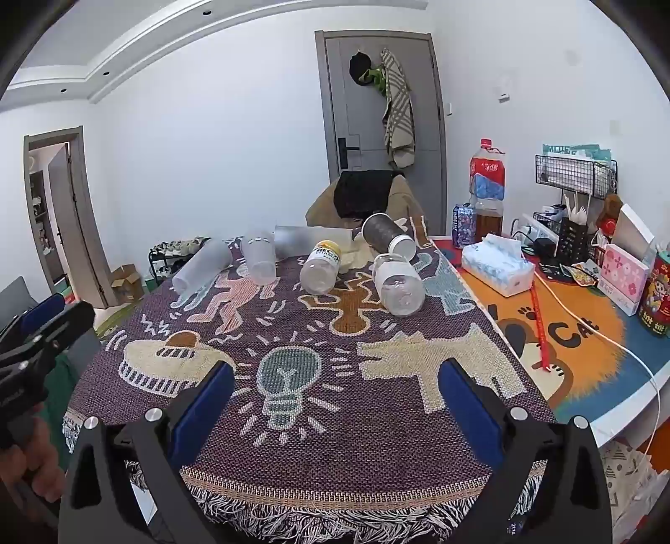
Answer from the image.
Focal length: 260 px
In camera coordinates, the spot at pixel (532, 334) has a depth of 30.6 cm.
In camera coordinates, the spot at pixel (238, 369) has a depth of 30.7 cm.
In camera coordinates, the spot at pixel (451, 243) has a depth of 65.9 cm.
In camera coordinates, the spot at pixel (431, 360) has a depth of 29.1 cm.
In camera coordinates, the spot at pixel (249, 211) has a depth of 193.1 cm.
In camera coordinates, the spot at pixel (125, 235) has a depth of 199.2 cm.
